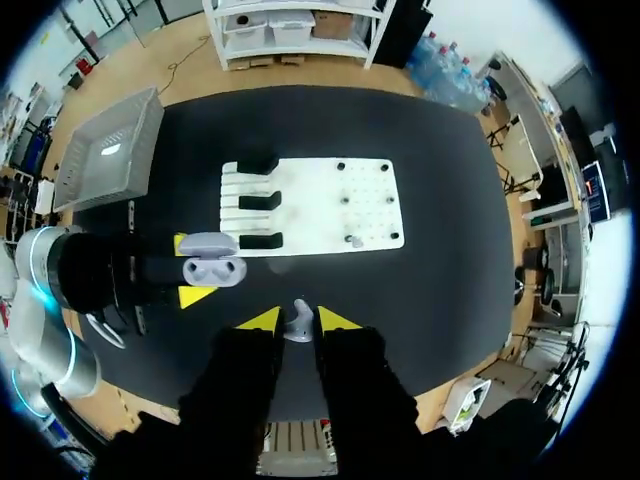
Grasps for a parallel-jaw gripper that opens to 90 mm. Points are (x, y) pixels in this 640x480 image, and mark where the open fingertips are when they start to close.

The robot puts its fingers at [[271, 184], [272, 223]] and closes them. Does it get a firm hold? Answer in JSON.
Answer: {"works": true}

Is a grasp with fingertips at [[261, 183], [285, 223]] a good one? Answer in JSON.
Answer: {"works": true}

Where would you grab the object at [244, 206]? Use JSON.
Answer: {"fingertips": [[261, 191], [261, 218]]}

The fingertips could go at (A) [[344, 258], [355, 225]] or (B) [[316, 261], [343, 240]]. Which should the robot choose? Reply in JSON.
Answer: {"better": "A", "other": "finger_hits_object"}

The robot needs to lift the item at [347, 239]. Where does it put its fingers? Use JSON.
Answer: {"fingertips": [[341, 245], [362, 237]]}

